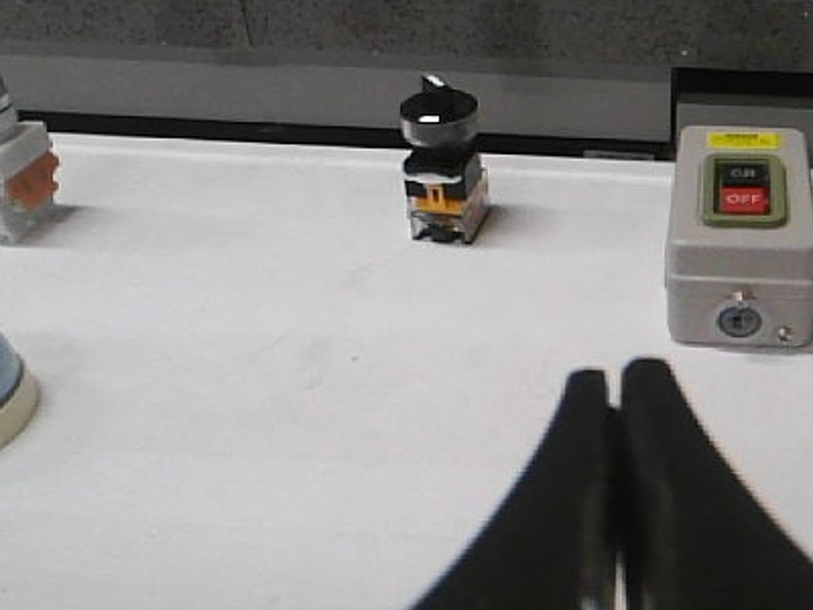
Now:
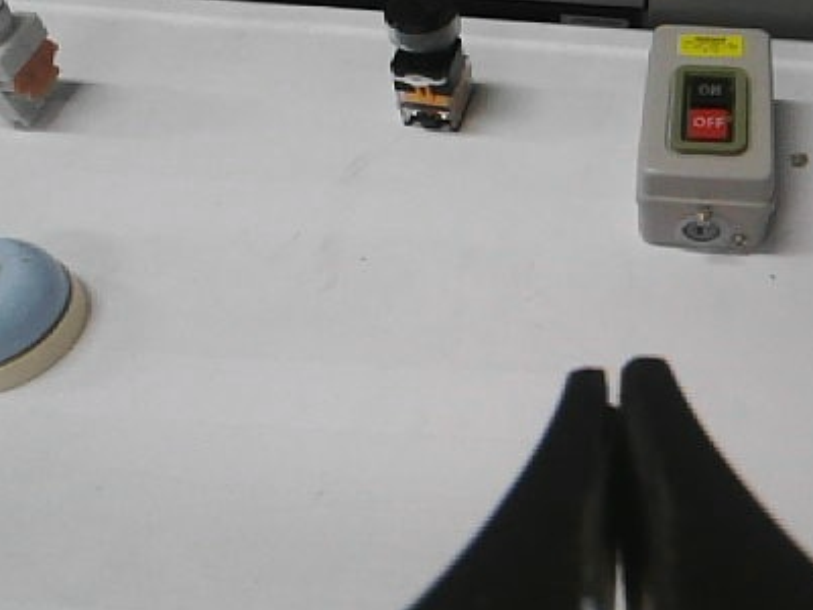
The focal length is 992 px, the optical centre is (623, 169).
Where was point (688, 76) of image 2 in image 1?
[718, 163]
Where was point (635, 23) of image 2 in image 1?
[661, 156]
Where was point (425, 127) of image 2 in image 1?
[436, 241]
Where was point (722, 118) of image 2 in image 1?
[758, 196]
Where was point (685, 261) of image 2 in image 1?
[723, 360]
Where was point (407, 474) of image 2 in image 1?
[382, 581]
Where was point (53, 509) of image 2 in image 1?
out of view
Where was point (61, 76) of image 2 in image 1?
[59, 196]
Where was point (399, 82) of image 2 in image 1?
[410, 183]
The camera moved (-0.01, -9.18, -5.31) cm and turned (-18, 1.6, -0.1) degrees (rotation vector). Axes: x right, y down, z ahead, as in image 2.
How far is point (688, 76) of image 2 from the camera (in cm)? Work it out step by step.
Same point in image 1: (718, 163)
Lens distortion: small
With the camera's turn undone = (718, 163) rotated by (18, -1.6, 0.1) degrees = (694, -159)
Parallax in y = -159 − 76 = -235 px
Pixels from centre = -159 − 169 = -328 px
Depth = (focal length × move down − pixels from centre × move ahead) / parallax = (992 × (-9.18) − (-328) × (-5.31)) / (-235) = (-9106.56 − 1741.68) / (-235) = -10848.24 / (-235) = 46.2 cm
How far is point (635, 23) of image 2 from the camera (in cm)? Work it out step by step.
Same point in image 1: (661, 156)
Lens distortion: small
With the camera's turn undone = (661, 156) rotated by (18, -1.6, 0.1) degrees = (635, -168)
Parallax in y = -168 − 23 = -191 px
Pixels from centre = -168 − 169 = -337 px
Depth = (focal length × move down − pixels from centre × move ahead) / parallax = (992 × (-9.18) − (-337) × (-5.31)) / (-191) = (-9106.56 − 1789.47) / (-191) = -10896.03 / (-191) = 57.0 cm
